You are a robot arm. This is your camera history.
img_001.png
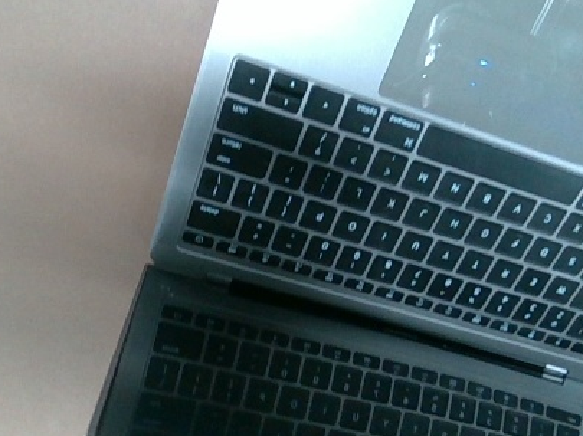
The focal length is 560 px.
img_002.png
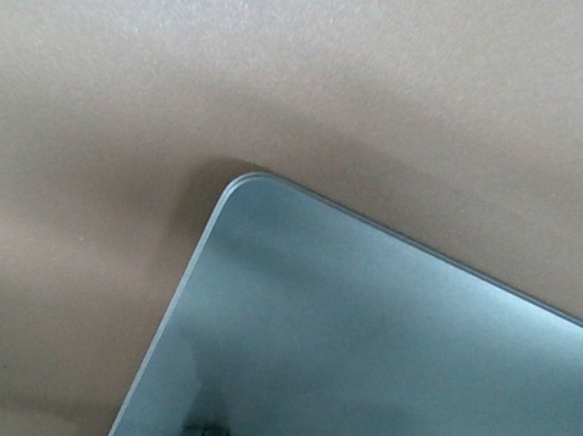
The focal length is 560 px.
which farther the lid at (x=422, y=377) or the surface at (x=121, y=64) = the lid at (x=422, y=377)
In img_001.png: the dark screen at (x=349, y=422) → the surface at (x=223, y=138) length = 15.4 centimetres
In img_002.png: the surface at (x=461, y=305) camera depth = 15.2 centimetres
